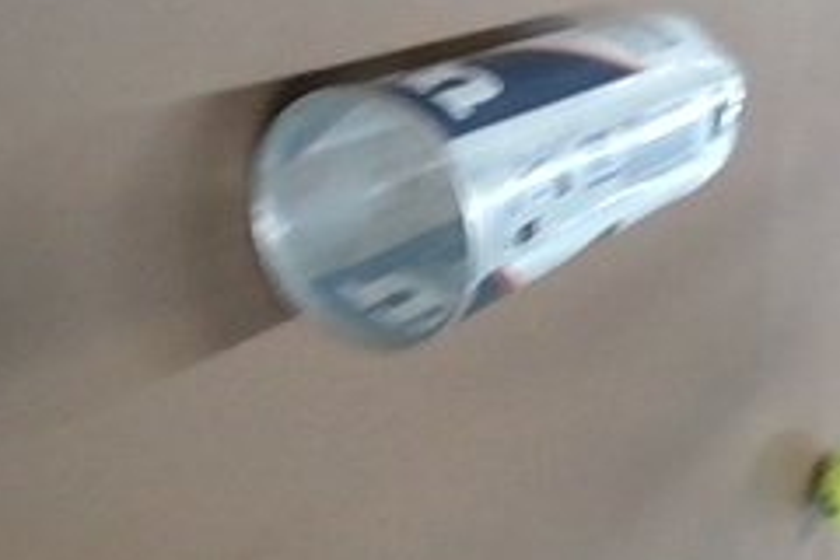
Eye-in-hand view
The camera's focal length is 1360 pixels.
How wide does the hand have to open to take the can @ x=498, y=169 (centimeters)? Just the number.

7.0

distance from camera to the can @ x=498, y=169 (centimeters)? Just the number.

38.1

